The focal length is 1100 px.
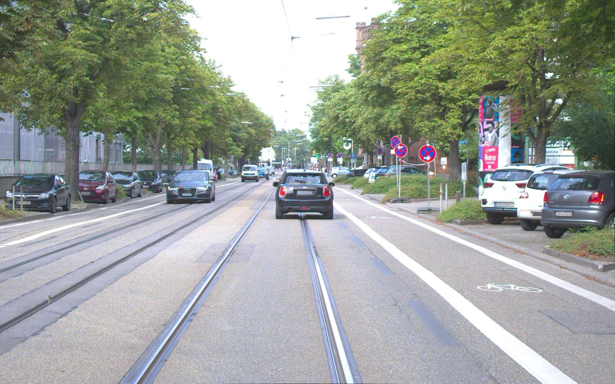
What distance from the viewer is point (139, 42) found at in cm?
4733

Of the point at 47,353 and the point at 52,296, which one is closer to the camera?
the point at 47,353

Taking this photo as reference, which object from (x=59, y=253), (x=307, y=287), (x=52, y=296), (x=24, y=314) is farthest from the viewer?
(x=59, y=253)

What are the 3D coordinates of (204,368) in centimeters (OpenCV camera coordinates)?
(-75, 134, 818)

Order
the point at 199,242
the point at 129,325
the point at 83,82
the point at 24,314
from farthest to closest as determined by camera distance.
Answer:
1. the point at 83,82
2. the point at 199,242
3. the point at 24,314
4. the point at 129,325

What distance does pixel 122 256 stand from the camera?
60.3 feet

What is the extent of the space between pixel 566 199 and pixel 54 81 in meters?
23.0

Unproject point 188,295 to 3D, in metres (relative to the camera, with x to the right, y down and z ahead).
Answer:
(-1.37, 1.25, 12.82)

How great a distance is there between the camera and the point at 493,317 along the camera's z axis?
37.0 feet

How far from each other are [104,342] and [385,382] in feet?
9.20

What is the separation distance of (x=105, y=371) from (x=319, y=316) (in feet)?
11.6

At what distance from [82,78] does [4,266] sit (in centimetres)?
2381

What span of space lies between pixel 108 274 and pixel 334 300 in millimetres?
4733

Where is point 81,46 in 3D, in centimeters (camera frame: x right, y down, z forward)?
(-807, -508, 3955)

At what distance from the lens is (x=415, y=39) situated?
50.9 meters

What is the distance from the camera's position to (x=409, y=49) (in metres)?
50.6

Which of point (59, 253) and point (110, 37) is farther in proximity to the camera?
point (110, 37)

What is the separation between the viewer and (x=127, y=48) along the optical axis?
4281 centimetres

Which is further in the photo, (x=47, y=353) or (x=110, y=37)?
(x=110, y=37)

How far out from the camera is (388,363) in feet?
28.1

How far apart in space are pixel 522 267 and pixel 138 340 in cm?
932

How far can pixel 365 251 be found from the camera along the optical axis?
66.3ft

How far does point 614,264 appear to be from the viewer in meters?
16.9
